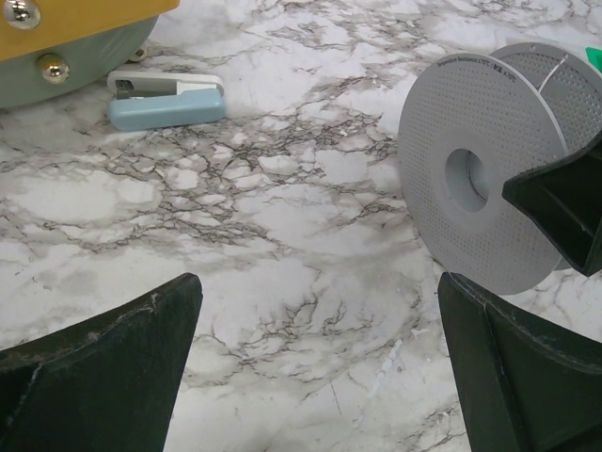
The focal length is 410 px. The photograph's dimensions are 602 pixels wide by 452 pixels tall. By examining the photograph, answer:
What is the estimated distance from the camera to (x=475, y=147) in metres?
0.299

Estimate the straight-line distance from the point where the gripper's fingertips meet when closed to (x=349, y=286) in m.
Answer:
0.244

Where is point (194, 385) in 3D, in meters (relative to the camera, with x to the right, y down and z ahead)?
(-0.086, 0.130, 0.339)

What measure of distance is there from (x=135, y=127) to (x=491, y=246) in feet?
1.112

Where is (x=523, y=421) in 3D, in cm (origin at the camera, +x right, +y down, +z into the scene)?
(4.6, 4.1, 8.0)

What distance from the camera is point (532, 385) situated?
0.248ft

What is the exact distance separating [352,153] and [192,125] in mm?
166

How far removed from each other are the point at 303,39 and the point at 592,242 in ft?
1.304

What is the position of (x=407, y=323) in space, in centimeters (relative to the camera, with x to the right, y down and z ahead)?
(10.3, 9.4, 38.2)

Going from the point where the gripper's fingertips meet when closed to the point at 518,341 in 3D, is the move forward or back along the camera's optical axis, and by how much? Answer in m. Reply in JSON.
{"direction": "back", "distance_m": 0.067}

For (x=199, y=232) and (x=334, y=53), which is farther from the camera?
(x=334, y=53)

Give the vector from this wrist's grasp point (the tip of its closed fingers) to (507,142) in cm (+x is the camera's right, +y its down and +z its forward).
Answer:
(13.6, -7.9, 12.1)

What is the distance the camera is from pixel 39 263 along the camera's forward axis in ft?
1.165

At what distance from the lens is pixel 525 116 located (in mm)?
251

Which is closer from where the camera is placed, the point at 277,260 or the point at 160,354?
the point at 160,354

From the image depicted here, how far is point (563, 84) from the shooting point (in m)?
0.275

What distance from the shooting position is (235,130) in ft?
1.401

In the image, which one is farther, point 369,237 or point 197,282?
point 369,237

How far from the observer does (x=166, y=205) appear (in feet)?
1.274

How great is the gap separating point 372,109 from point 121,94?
257mm

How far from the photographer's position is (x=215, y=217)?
391mm

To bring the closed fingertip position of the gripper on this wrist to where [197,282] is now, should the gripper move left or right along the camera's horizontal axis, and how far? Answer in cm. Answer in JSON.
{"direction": "left", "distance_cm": 4.4}

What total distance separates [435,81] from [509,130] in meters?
0.079

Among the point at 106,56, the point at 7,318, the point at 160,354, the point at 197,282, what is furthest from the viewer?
the point at 106,56

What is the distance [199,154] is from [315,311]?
7.45 inches

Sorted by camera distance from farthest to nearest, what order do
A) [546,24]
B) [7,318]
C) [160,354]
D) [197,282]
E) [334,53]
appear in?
[546,24] > [334,53] > [7,318] > [197,282] > [160,354]

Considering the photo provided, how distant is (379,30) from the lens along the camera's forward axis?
1.677 feet
